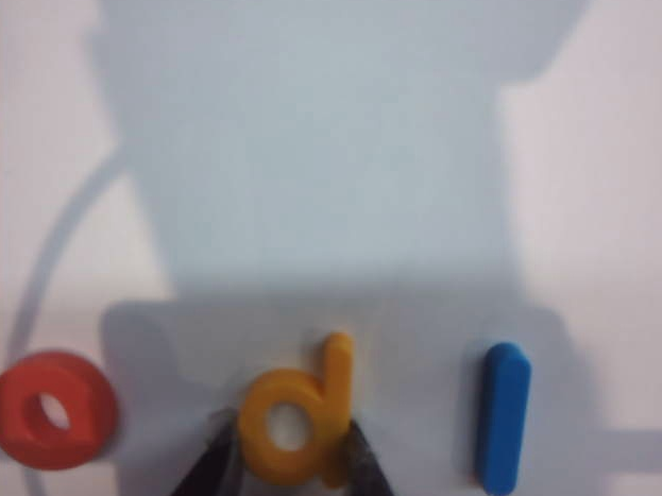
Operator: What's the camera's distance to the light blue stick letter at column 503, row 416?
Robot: 9 centimetres.
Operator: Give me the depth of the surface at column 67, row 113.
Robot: 9 centimetres.
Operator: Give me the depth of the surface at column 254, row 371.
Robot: 10 centimetres.
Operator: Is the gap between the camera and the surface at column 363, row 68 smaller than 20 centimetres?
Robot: Yes.
